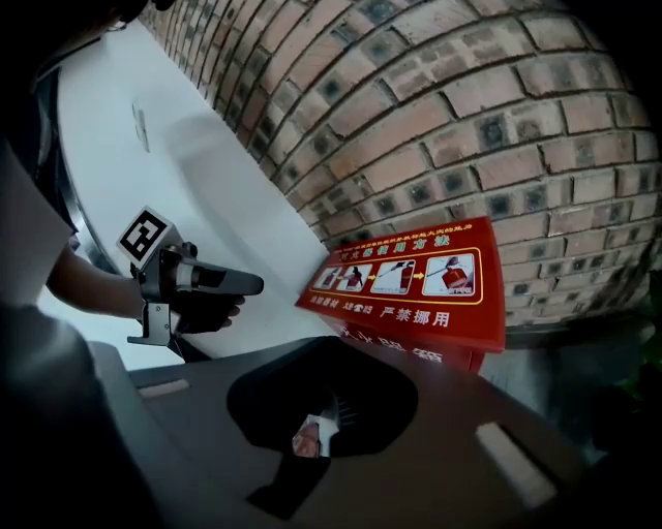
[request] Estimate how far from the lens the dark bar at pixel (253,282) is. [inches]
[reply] 7.5 inches
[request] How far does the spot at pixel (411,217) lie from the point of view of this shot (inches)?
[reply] 11.8 inches
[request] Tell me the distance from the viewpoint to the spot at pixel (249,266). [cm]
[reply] 51.0 centimeters
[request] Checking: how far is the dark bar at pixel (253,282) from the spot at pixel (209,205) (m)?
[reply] 0.294 meters
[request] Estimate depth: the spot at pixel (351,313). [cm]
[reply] 23.6 centimeters
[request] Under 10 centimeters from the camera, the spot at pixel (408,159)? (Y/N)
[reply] N
